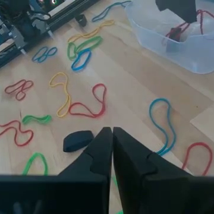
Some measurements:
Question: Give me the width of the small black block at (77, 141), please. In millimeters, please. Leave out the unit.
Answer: 28

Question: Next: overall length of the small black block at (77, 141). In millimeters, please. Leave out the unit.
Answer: 51

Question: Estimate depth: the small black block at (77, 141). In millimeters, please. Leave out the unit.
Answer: 305

